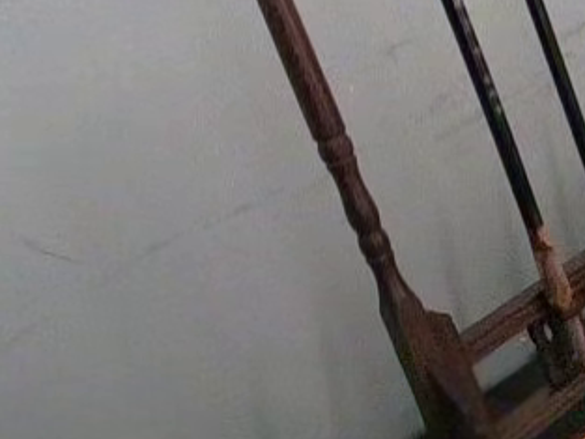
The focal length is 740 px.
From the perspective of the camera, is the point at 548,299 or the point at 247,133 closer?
the point at 548,299

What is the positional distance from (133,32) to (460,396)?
220mm

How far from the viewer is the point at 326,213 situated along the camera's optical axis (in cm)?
38.5

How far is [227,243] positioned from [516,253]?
7.04 inches

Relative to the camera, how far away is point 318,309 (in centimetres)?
39.4

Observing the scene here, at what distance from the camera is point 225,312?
14.87 inches

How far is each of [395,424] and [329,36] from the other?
0.219 meters

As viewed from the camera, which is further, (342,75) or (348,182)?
(342,75)

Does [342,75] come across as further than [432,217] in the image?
No

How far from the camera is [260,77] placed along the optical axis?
1.194ft

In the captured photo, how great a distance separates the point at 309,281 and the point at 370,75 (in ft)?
0.372

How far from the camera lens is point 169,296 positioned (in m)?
0.368

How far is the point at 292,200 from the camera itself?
1.243ft

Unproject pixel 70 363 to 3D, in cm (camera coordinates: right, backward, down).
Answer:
(-10.7, -35.9, 6.9)

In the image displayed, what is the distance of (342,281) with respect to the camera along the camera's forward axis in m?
0.396

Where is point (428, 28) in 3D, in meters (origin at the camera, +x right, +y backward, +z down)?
(0.074, -0.394, -0.104)

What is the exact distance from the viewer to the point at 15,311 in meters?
0.349

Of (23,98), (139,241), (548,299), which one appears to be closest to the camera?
(548,299)

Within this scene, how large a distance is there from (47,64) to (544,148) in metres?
0.280

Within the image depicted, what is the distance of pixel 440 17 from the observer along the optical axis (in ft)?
1.298

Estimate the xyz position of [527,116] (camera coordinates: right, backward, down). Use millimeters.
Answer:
(138, -425, -60)

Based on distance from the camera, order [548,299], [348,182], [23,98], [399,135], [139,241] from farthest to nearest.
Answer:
[399,135], [139,241], [23,98], [548,299], [348,182]

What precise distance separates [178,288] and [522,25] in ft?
0.793
